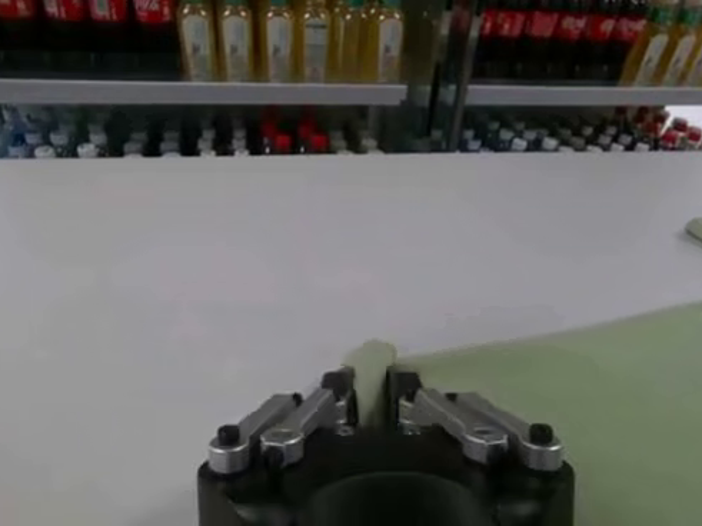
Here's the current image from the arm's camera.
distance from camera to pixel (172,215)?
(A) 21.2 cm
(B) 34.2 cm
(B) 34.2 cm
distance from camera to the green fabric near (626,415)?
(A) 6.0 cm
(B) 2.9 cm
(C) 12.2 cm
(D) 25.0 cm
(D) 25.0 cm
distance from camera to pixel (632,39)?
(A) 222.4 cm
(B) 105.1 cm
(B) 105.1 cm
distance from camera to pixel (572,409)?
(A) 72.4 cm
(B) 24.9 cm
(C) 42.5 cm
(B) 24.9 cm
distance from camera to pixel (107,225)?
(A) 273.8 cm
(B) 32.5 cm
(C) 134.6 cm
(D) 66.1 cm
(B) 32.5 cm
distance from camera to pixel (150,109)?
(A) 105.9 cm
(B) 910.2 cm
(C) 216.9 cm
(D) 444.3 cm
(A) 105.9 cm
